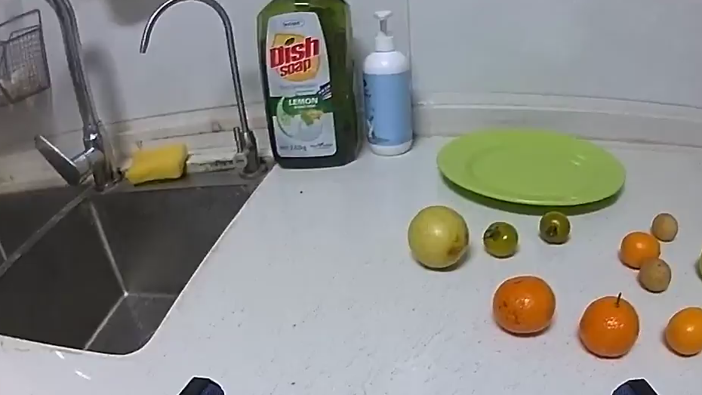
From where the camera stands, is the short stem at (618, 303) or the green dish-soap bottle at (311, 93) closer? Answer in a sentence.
Looking at the short stem at (618, 303) and the green dish-soap bottle at (311, 93), what sits nearer the lens is the short stem.

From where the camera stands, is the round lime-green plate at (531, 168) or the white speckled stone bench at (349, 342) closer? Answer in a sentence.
Looking at the round lime-green plate at (531, 168) and the white speckled stone bench at (349, 342), what sits nearer the lens is the white speckled stone bench.

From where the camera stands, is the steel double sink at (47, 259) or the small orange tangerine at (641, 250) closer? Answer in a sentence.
Looking at the steel double sink at (47, 259) and the small orange tangerine at (641, 250), what sits nearer the lens is the small orange tangerine.

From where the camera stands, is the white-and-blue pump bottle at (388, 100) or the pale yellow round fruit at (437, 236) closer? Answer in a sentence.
Looking at the white-and-blue pump bottle at (388, 100) and the pale yellow round fruit at (437, 236), what sits nearer the lens is the pale yellow round fruit.

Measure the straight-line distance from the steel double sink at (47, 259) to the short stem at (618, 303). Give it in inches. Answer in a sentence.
A string stretched from the steel double sink at (47, 259) to the short stem at (618, 303) would measure 27.6 inches.

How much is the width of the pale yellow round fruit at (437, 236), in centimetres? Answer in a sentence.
The breadth of the pale yellow round fruit at (437, 236) is about 4.8 centimetres.

